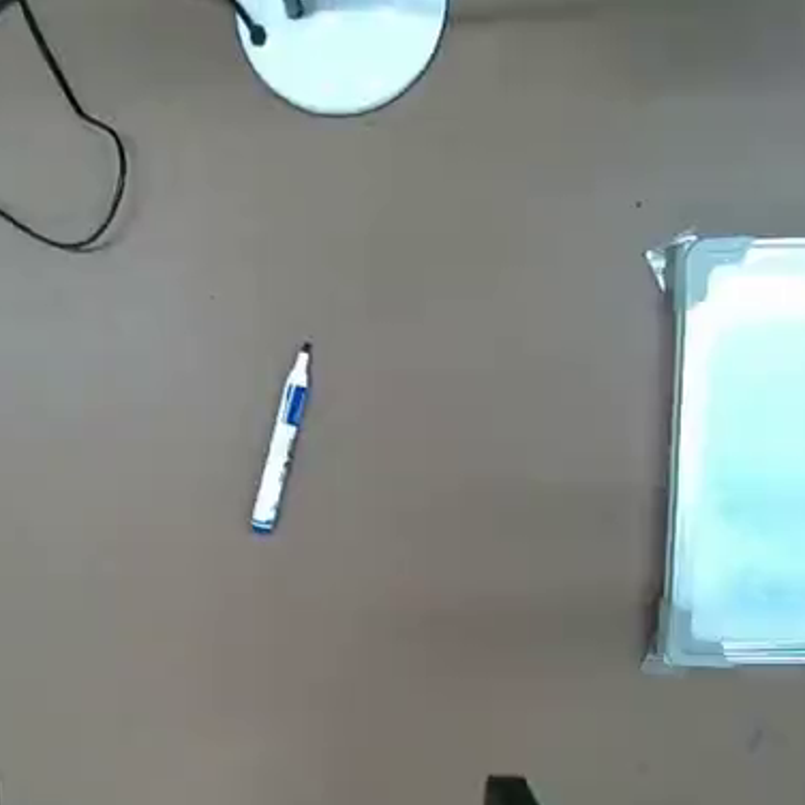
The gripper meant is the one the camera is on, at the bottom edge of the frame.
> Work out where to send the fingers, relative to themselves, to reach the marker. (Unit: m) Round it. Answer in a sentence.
Relative to the jaws and in their own frame, the marker is 0.01 metres to the right, 0.09 metres up and 0.44 metres forward.
